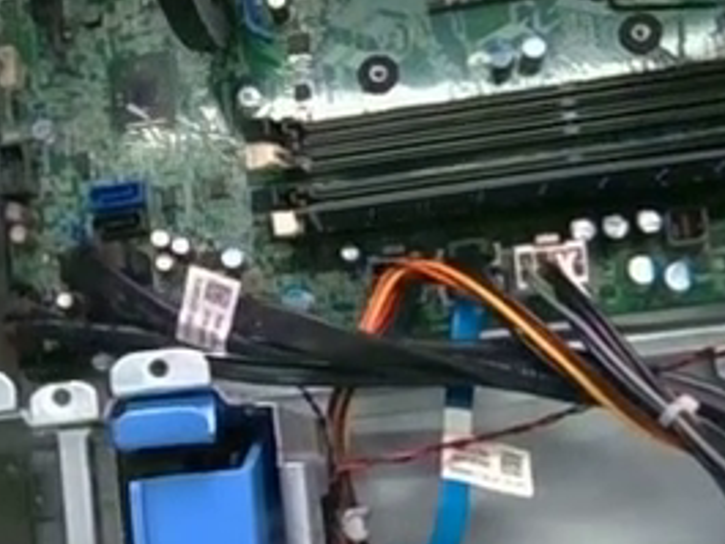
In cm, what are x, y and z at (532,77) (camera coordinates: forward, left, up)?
(33.8, -4.8, 5.6)

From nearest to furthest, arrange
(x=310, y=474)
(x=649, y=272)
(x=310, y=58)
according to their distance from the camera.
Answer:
1. (x=310, y=474)
2. (x=649, y=272)
3. (x=310, y=58)

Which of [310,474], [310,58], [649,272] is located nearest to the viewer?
[310,474]

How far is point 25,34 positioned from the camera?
1.147ft

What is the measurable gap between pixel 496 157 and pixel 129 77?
116 millimetres

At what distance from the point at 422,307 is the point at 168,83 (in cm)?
10.7

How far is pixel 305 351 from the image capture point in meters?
0.26

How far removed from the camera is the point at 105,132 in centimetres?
34.2

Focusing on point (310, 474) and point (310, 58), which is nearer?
point (310, 474)

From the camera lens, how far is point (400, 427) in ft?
1.08

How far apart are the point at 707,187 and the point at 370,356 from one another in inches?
4.79

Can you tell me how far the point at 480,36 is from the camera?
0.34 m

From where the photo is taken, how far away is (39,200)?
0.34 metres

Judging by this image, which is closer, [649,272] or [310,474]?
[310,474]

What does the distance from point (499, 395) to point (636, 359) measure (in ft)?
0.12

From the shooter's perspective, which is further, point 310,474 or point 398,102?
point 398,102

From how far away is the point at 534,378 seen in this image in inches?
10.84

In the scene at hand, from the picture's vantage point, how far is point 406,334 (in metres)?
0.32

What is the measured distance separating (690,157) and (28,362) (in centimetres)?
19.5

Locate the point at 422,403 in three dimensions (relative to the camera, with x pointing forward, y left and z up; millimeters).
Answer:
(330, -18, -40)

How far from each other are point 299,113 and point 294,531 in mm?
175

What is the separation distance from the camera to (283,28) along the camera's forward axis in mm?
345

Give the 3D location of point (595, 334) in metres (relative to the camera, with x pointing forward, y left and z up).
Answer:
(0.275, -0.056, -0.016)
